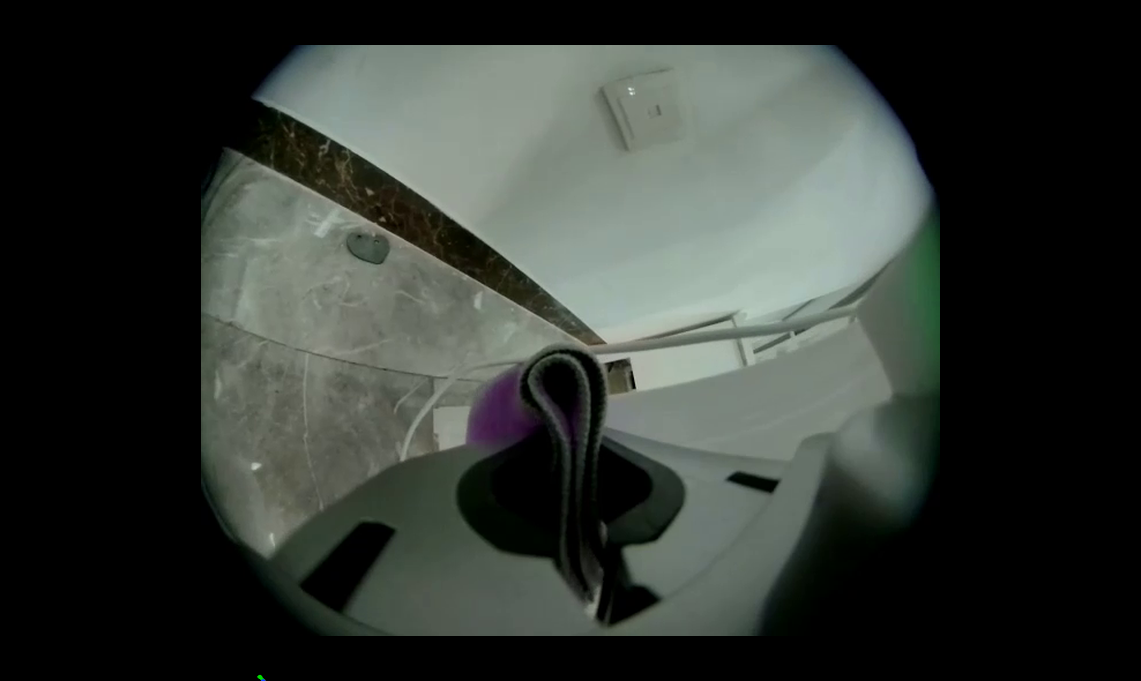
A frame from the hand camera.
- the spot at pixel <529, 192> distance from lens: 7.1 inches
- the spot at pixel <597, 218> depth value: 9.1 inches
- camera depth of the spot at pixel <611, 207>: 8.4 inches
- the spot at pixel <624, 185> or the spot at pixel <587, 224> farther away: The spot at pixel <587, 224>
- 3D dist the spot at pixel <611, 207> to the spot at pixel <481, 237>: 8.0 inches
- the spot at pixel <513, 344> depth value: 15.6 inches
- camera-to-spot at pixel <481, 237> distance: 9.1 inches
